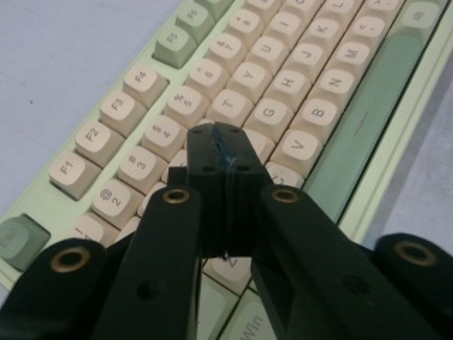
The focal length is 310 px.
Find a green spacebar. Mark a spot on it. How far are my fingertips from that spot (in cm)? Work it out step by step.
Where the fingertips would meet: pixel (210, 157), depth ≈ 10.8 cm
Green spacebar: pixel (333, 180), depth ≈ 12.5 cm
Ahead = object depth - fingertip depth = 12.5 - 10.8 = 1.7 cm
Right of the fingertips ≈ 5.1 cm
Down from the fingertips ≈ 0.9 cm
Total distance = sqrt(ahead^2 + right^2 + down^2) = sqrt(1.7^2 + 5.1^2 + 0.9^2) = 5.5 cm
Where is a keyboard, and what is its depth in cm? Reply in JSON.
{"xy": [310, 71], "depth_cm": 14.8}
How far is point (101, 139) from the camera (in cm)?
14.3
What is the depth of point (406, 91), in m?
0.14
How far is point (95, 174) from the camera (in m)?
0.14
